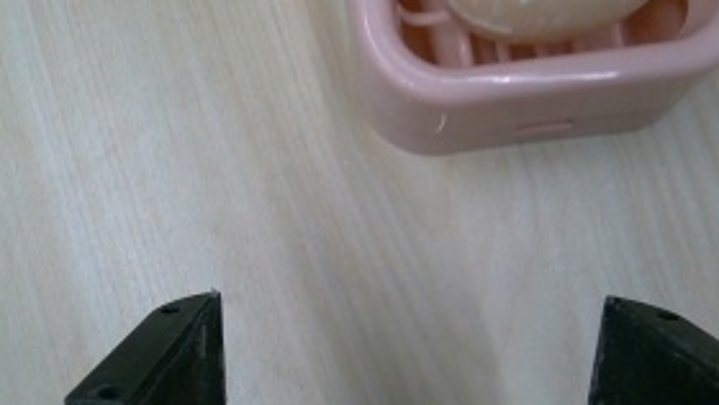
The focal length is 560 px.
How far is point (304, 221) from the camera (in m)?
0.147
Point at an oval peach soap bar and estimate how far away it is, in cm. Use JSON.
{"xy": [519, 11], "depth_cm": 11.1}
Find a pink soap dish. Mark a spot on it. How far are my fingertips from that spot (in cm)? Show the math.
Where the fingertips would meet: at (397, 319), depth ≈ 11.2 cm
Pink soap dish: at (466, 93), depth ≈ 11.3 cm
Forward = object depth − fingertip depth = 11.3 − 11.2 = 0.1 cm
Right of the fingertips ≈ 1.4 cm
Down from the fingertips ≈ -4.6 cm
Total distance = √(forward² + right² + down²) = √(0.1² + 1.4² + (-4.6)²) = 4.8 cm
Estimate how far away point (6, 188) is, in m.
0.151
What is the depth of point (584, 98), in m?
0.119
